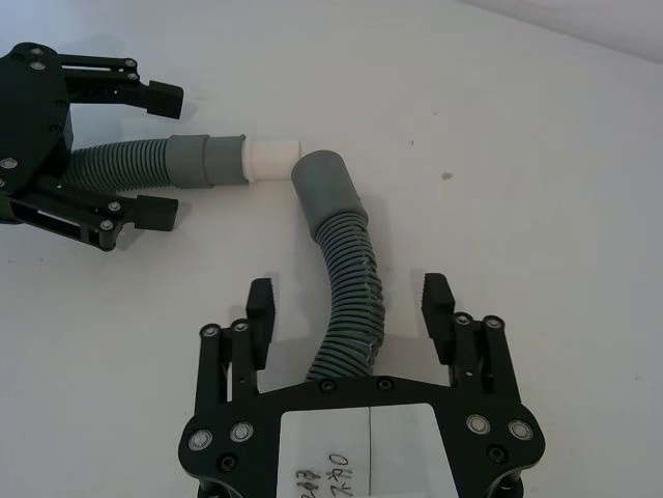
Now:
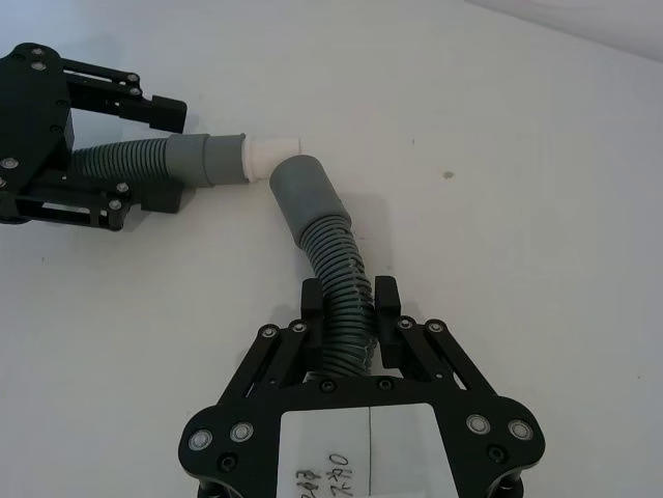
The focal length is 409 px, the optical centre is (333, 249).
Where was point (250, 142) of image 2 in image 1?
[250, 143]
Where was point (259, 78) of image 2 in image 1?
[258, 78]
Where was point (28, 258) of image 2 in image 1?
[27, 259]
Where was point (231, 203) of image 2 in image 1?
[231, 204]
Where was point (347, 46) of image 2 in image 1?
[346, 47]
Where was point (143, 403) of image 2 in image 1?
[144, 403]
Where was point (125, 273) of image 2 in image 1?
[125, 274]
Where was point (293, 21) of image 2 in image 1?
[292, 21]
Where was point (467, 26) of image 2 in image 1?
[466, 27]
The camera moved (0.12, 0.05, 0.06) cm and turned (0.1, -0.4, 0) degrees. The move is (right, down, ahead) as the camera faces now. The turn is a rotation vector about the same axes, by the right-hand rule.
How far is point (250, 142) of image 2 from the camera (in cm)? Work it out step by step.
Same point in image 1: (250, 143)
Lens distortion: small
Corrected for the turn = (250, 143) rotated by (-0.1, 0.4, 0) degrees = (253, 144)
Disparity in x = 253 − 250 = 3 px, too small to triangulate
Estimated depth ≈ 18.0 cm
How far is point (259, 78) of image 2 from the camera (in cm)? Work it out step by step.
Same point in image 1: (258, 78)
Lens distortion: small
Corrected for the turn = (258, 78) rotated by (-0.1, 0.4, 0) degrees = (261, 79)
Disparity in x = 261 − 259 = 2 px, too small to triangulate
Estimated depth ≈ 22.5 cm
